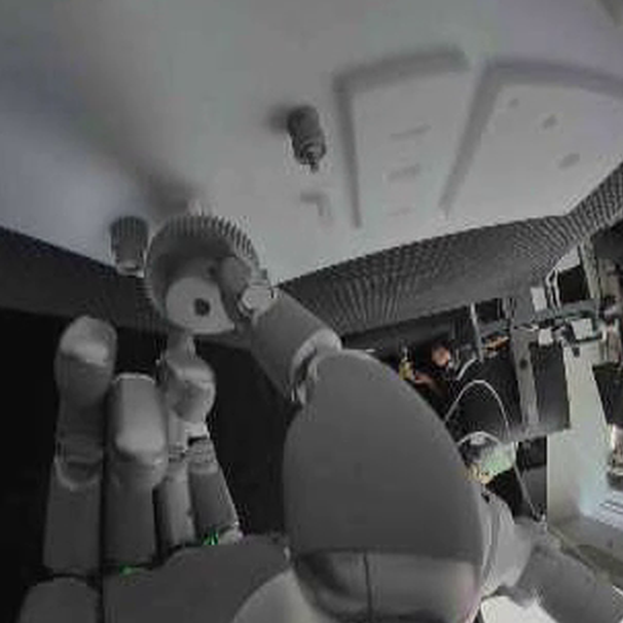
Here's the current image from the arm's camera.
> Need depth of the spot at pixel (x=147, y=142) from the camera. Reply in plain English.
Estimated at 9.4 centimeters.
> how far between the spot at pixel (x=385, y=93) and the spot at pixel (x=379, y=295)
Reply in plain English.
Best guess: 33.7 centimeters.
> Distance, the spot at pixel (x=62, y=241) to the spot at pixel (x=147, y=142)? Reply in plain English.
Around 8.1 centimeters, point to point.
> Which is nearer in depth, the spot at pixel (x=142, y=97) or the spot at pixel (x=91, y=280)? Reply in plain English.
The spot at pixel (x=142, y=97) is closest.
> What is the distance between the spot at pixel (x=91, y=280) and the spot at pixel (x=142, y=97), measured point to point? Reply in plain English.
Best guess: 14.9 centimeters.
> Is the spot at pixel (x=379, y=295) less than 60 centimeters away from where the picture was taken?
Yep.
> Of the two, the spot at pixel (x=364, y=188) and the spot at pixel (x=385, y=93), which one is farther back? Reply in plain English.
The spot at pixel (x=364, y=188) is more distant.
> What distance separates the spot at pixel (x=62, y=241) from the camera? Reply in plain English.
Somewhere near 11.6 centimeters.
